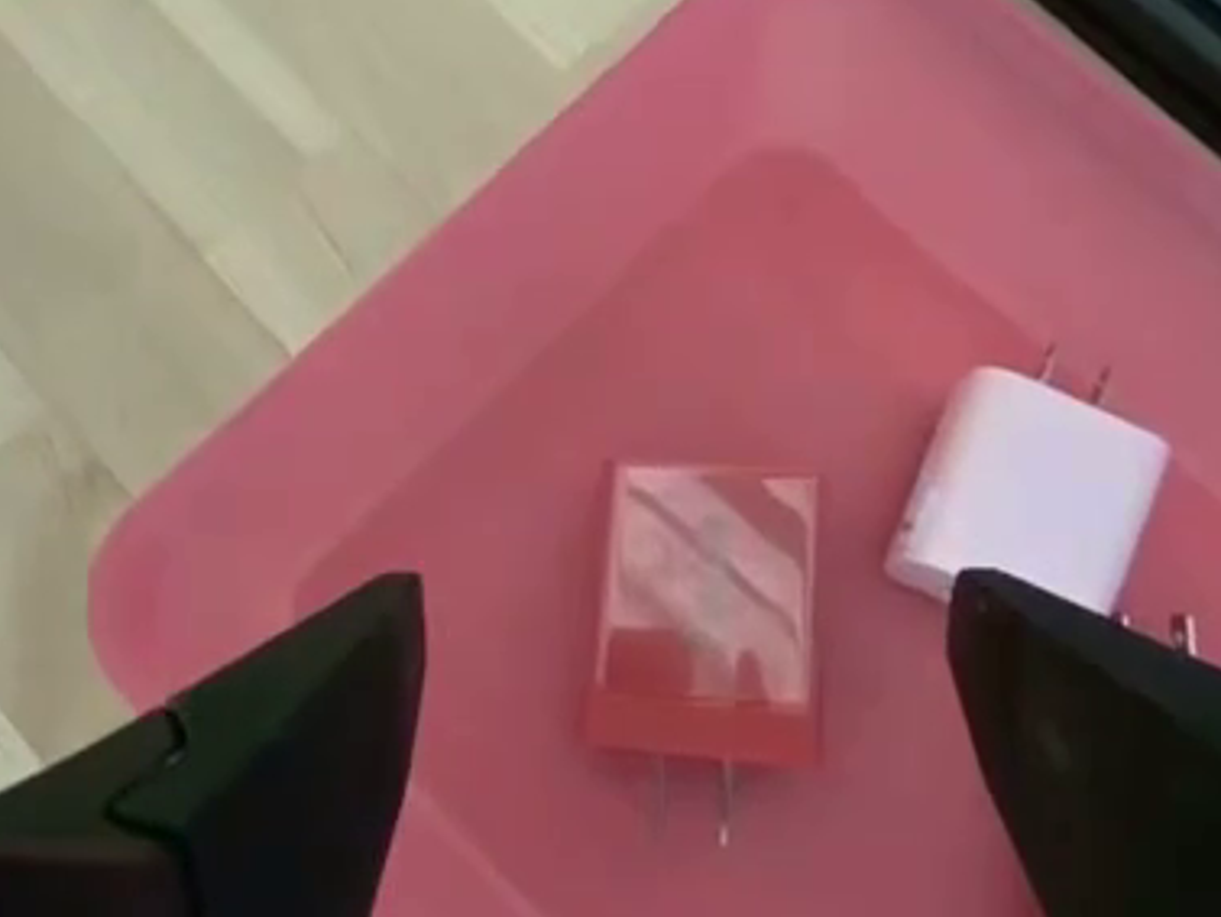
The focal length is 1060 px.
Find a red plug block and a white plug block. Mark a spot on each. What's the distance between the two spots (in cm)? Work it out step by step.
Red plug block: at (704, 614), depth: about 19.8 cm
White plug block: at (1028, 487), depth: about 20.3 cm
Difference across the image: about 6.7 cm
Depth difference = 20.3 - 19.8 = 0.5 cm
Total distance = sqrt(difference across the image^2 + depth difference^2) = sqrt(6.7^2 + 0.5^2) = 6.7 cm
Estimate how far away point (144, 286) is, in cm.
24.3
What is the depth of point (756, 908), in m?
0.213
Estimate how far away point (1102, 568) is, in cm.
19.9
